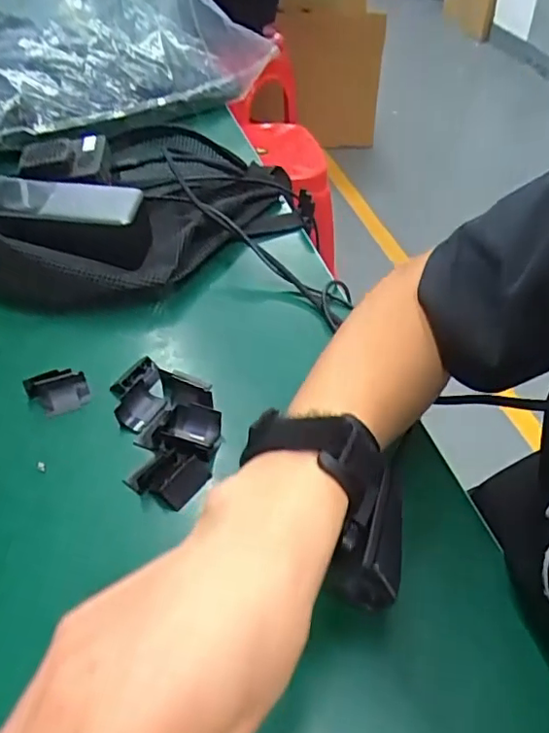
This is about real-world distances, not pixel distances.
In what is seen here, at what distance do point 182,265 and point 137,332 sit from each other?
0.068 meters

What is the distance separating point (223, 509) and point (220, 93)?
64.9 centimetres

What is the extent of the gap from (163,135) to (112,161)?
0.197 ft

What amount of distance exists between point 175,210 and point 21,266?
0.151m

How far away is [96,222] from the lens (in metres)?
0.498

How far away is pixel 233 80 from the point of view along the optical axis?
2.488 ft

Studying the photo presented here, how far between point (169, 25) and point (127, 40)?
0.057 meters

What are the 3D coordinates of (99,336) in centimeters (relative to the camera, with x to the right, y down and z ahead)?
(-14.2, -2.3, 49.5)

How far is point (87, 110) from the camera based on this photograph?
26.60 inches

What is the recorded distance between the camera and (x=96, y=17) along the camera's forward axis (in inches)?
27.83

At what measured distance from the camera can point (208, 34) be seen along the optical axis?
75.5 centimetres

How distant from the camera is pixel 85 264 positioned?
483 millimetres

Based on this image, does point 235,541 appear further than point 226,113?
No

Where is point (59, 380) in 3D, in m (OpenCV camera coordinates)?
(-0.147, 0.011, 0.415)

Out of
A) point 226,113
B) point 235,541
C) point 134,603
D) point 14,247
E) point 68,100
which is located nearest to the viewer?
point 134,603

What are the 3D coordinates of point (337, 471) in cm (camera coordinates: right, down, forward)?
(2.7, 4.4, 24.1)

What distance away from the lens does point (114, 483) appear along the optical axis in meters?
0.373

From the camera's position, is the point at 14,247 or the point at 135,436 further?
the point at 14,247

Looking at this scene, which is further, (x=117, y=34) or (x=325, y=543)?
(x=117, y=34)

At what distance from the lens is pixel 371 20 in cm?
211.2

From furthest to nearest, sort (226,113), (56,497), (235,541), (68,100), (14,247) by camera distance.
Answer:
(226,113) → (68,100) → (14,247) → (56,497) → (235,541)

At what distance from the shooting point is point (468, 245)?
0.315 metres

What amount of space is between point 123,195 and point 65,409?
7.80 inches
